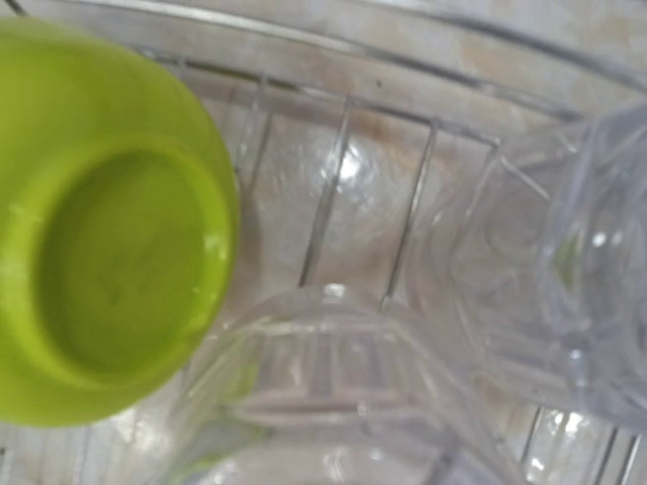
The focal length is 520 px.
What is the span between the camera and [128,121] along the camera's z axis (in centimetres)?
10.2

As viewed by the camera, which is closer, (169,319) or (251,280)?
(169,319)

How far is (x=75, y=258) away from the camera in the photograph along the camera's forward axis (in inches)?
3.86

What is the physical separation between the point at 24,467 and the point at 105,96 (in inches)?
7.14

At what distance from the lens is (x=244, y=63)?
0.20 metres

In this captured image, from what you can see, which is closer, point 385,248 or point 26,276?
point 26,276

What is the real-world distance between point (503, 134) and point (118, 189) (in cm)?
14.6

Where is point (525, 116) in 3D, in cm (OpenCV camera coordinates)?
(8.1, -4.9, 19.1)

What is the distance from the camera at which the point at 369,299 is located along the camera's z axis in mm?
192

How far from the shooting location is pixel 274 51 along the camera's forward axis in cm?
19.4

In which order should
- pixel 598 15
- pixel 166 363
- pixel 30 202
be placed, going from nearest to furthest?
pixel 30 202, pixel 166 363, pixel 598 15

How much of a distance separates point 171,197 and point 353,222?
8.9 cm

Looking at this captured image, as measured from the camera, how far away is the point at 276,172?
0.636 ft

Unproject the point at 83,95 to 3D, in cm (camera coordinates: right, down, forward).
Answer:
(-4.8, -3.0, 9.7)

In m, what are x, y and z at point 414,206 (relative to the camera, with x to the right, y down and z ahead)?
(0.036, -0.014, 0.192)

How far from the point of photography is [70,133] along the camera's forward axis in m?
0.09

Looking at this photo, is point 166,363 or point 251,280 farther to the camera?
point 251,280

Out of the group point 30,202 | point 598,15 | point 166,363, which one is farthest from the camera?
point 598,15

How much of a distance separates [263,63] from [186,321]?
11.3 cm

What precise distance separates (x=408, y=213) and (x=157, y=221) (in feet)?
0.34

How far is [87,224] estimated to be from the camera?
0.326ft

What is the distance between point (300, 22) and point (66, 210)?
13.6cm

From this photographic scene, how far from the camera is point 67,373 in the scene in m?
0.10
